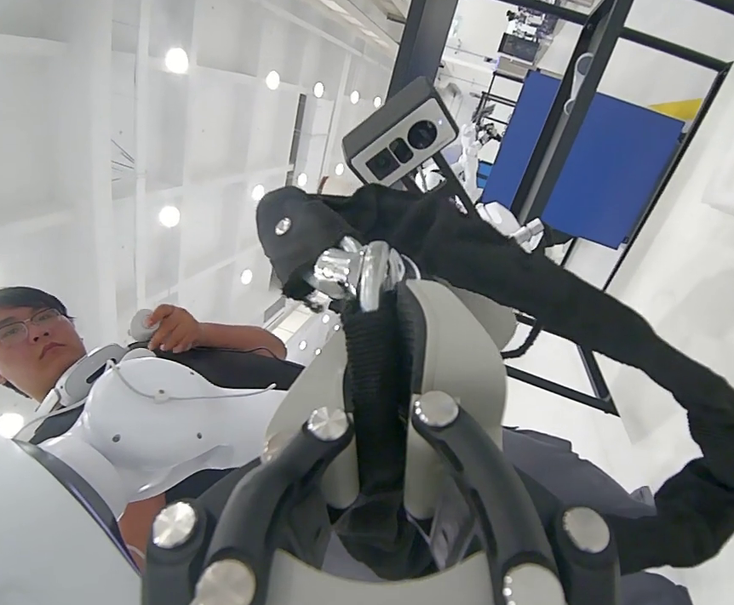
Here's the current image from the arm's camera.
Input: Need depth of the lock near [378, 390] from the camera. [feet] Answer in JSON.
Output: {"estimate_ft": 0.3}
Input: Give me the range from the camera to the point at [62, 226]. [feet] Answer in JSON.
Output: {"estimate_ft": 12.2}
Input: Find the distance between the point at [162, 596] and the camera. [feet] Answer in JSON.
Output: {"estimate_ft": 0.2}
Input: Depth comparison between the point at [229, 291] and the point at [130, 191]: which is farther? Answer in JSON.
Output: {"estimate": "point at [229, 291]"}
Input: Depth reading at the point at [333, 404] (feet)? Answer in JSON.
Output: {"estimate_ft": 0.3}
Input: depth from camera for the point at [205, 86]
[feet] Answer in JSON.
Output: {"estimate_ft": 14.8}
